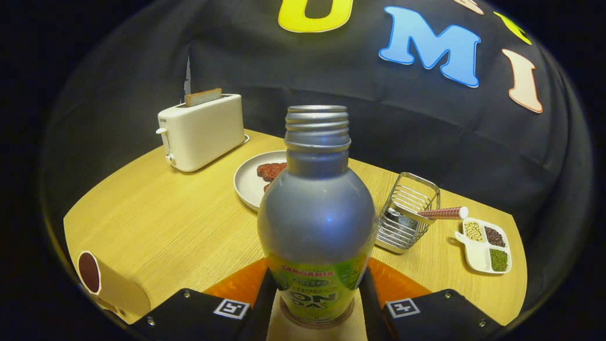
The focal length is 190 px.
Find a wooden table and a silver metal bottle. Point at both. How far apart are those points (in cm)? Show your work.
Wooden table: at (176, 222), depth ≈ 25.7 cm
Silver metal bottle: at (316, 211), depth ≈ 7.4 cm
Gap across the image ≈ 25.9 cm
Depth gap = 25.7 − 7.4 = 18.3 cm
Straight-line distance = √(gap across the image² + depth gap²) = √(25.9² + 18.3²) = 31.7 cm
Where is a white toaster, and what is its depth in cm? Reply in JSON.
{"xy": [203, 131], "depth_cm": 35.8}
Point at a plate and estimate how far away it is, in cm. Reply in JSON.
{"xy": [252, 185], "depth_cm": 35.2}
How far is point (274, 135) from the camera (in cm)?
69.4
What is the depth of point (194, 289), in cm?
16.7
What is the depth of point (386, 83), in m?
0.436
